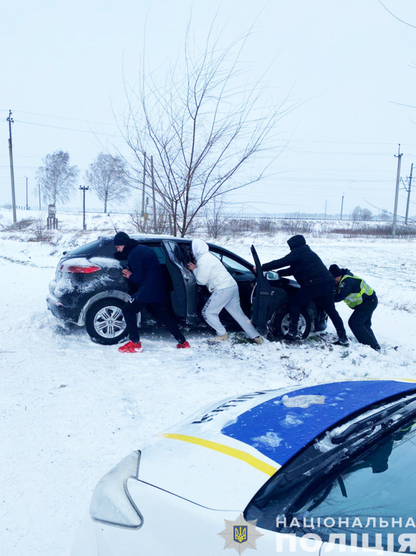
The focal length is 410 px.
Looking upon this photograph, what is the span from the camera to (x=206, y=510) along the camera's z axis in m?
1.52

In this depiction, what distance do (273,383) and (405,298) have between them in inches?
265

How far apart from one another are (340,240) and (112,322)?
88.3ft

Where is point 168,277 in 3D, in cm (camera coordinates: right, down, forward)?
(-57, 0, 592)

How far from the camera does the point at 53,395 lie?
421 centimetres

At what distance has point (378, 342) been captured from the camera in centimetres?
648

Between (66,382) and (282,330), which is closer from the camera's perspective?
(66,382)

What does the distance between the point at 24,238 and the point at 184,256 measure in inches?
907

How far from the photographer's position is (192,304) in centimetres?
598

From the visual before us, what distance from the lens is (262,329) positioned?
5.90 meters

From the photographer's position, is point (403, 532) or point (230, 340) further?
point (230, 340)

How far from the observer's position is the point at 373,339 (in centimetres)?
619

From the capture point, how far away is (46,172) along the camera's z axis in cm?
6438

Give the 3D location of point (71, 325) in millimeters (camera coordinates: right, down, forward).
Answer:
(-2090, 727, 6285)

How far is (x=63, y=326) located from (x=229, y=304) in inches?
99.2

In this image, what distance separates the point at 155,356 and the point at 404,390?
360 centimetres

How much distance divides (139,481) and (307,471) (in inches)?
28.4

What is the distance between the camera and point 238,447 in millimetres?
1885

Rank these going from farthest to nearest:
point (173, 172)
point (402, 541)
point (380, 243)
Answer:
point (380, 243) → point (173, 172) → point (402, 541)

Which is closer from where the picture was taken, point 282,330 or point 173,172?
point 282,330

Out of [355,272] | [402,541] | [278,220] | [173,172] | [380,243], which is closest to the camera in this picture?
[402,541]

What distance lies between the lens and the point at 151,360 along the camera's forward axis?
5297 mm

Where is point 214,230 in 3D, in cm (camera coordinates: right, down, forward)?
(34, -258, 2230)
